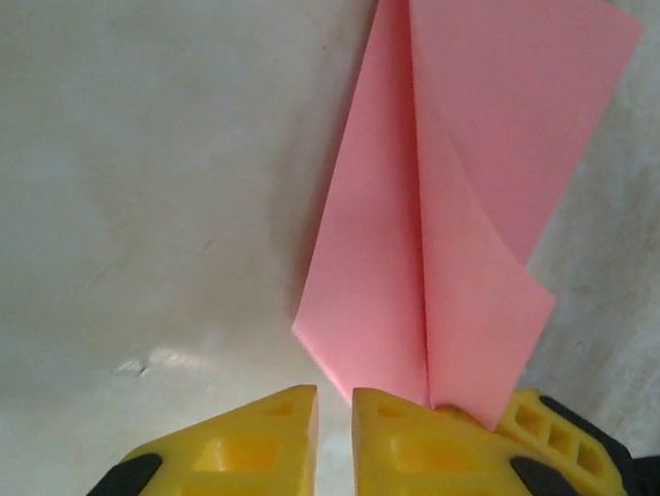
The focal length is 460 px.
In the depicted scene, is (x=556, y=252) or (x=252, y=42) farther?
(x=556, y=252)

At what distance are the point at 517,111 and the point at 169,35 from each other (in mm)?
100

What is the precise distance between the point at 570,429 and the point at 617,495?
2.3cm

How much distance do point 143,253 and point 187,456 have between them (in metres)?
0.040

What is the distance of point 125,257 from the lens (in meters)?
0.085

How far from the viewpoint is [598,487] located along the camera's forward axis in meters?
0.148

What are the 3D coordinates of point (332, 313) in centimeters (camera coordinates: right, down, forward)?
(0.1, 1.8, 12.2)

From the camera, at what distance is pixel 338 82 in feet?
0.316

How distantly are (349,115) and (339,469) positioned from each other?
0.118m

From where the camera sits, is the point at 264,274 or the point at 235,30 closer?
the point at 235,30

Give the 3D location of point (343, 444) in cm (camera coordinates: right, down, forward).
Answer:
(0.5, 6.5, 15.0)

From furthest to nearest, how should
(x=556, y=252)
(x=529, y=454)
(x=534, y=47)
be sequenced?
(x=556, y=252)
(x=534, y=47)
(x=529, y=454)

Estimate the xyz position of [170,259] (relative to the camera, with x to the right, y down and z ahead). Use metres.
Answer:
(-0.032, 0.002, 0.090)

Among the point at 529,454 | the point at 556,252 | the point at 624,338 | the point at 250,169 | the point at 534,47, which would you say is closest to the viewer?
the point at 529,454

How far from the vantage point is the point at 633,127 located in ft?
0.590

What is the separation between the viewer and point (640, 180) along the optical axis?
204mm

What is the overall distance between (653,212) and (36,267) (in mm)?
262

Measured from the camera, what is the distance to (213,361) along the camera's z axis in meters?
0.106

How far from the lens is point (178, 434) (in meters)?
0.071

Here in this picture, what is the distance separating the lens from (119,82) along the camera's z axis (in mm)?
73

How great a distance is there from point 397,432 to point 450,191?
63 mm

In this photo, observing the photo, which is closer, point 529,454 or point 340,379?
point 529,454

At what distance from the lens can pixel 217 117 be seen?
3.34 inches
